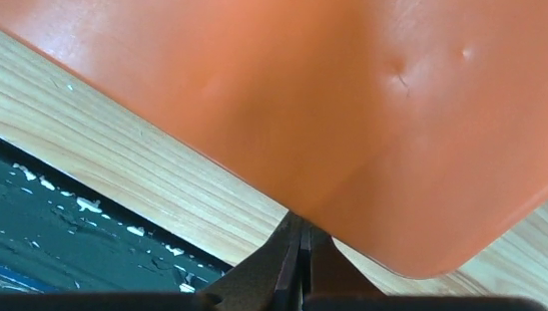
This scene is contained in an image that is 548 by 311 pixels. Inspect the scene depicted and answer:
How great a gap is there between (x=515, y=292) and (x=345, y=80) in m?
0.18

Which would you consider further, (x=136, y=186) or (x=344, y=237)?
(x=136, y=186)

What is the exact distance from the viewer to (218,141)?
113mm

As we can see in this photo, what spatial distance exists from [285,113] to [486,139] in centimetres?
5.3

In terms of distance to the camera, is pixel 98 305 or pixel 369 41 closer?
pixel 98 305

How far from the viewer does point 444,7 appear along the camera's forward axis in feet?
0.32

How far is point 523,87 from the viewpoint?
102 mm

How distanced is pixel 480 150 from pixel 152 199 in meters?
0.14

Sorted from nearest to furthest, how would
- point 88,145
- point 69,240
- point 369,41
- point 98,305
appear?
point 98,305 → point 369,41 → point 88,145 → point 69,240

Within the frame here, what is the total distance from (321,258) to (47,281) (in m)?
0.18

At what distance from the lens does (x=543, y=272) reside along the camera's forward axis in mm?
206

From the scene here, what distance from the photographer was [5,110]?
17.9 cm

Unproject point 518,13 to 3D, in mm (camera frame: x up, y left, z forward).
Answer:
(34, -58, 96)

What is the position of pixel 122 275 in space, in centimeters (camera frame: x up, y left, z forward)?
(-6.0, 7.4, 22.2)

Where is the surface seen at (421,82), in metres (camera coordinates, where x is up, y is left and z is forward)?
(0.018, -0.036, 0.103)

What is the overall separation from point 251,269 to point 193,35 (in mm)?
55

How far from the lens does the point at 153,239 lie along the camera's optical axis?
0.21 m

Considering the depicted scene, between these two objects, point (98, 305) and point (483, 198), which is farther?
point (483, 198)

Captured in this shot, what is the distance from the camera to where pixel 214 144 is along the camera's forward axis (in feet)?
0.37

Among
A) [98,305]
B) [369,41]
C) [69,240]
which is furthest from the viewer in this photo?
[69,240]

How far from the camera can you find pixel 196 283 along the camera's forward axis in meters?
0.22

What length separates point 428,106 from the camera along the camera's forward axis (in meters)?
0.10
